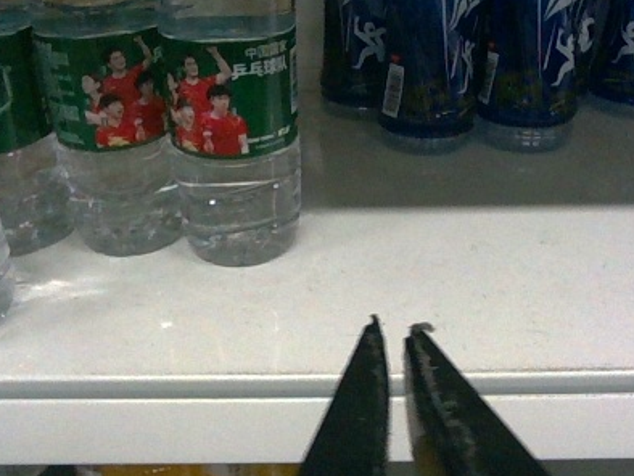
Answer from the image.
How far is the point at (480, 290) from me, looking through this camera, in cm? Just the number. 31.8
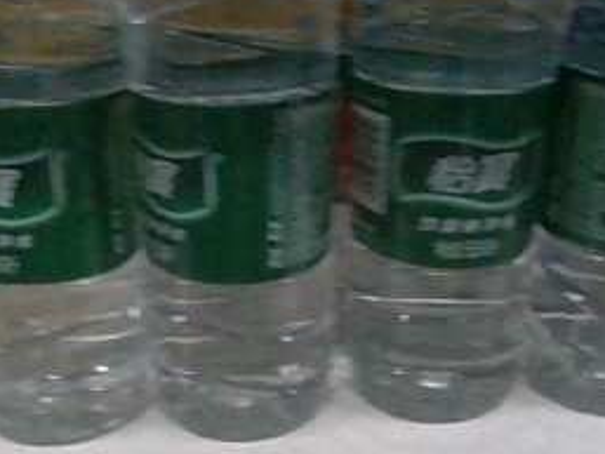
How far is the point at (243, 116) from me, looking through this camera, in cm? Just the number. 27.3
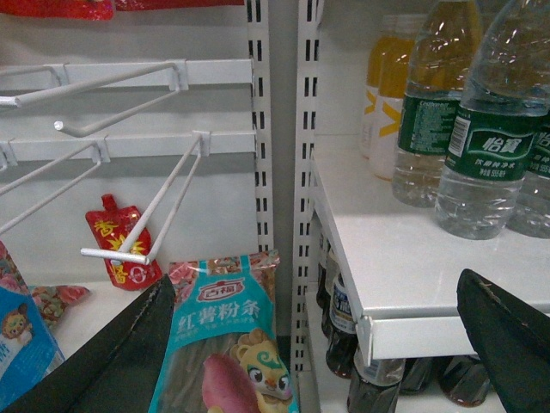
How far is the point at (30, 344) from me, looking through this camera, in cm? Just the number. 36.9
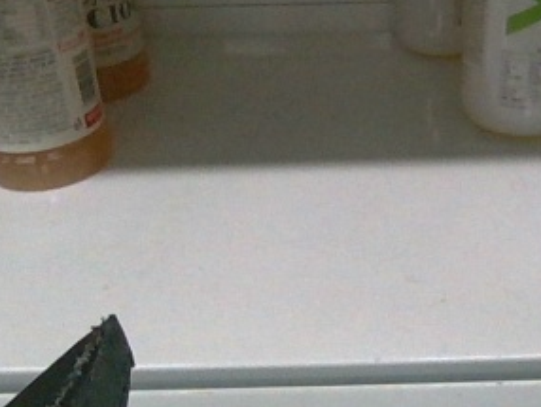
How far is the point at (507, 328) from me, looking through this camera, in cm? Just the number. 28.9
